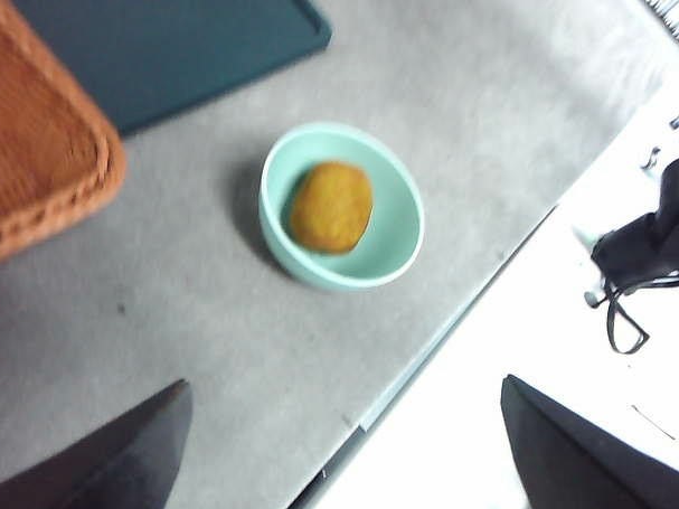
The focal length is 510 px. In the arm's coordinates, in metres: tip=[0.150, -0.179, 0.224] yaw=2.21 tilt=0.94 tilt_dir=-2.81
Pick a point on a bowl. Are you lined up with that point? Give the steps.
Bowl: pixel (386, 251)
Where the gripper would land if lowered vertically: (212, 489)
Offset right in the image ≈ 0.101 m
Offset up in the image ≈ 0.162 m
Image right, in the arm's axes = (cos(yaw), sin(yaw)) = (cos(2.21), sin(2.21)) = (-0.597, 0.803)
Image up, in the arm's axes = (-sin(yaw), cos(yaw)) = (-0.803, -0.597)
Move = offset right × image right + offset up × image up = 0.101 × (-0.597, 0.803) + 0.162 × (-0.803, -0.597) = (-0.190, -0.016) m
Target = tip + move = (0.150, -0.179) + (-0.190, -0.016) = (-0.040, -0.195) m
Distance to move = √((-0.190)² + (-0.016)²) = 0.191 m
Lined up (within 0.02 m)? 0.191 ≥ 0.02, so no
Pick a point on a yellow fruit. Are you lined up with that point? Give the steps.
Yellow fruit: pixel (331, 209)
Where the gripper would land if lowered vertically: (212, 489)
Offset right in the image ≈ 0.051 m
Offset up in the image ≈ 0.175 m
Image right, in the arm's axes = (cos(yaw), sin(yaw)) = (cos(2.21), sin(2.21)) = (-0.597, 0.803)
Image up, in the arm's axes = (-sin(yaw), cos(yaw)) = (-0.803, -0.597)
Move = offset right × image right + offset up × image up = 0.051 × (-0.597, 0.803) + 0.175 × (-0.803, -0.597) = (-0.171, -0.064) m
Target = tip + move = (0.150, -0.179) + (-0.171, -0.064) = (-0.021, -0.243) m
Distance to move = √((-0.171)² + (-0.064)²) = 0.183 m
Lined up (within 0.02 m)? 0.183 ≥ 0.02, so no
